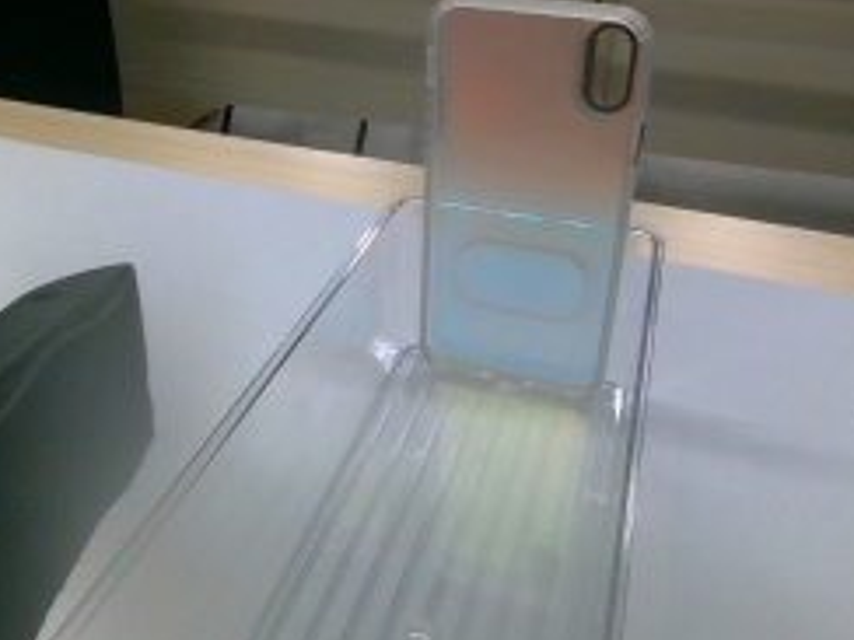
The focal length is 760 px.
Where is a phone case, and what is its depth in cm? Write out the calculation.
Position in the image: (540, 61)
Edge pixels: (427, 182), (629, 200)
Size in pixels = √((629 − 427)² + (200 − 182)²) = 203 px
Physical size ≈ 7.3 cm
Depth = focal length × physical size ÷ size in pixels = 760 × 7.3 ÷ 203 = 27.3 cm
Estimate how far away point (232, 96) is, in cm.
168.6
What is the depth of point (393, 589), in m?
0.227
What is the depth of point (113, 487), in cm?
8.1
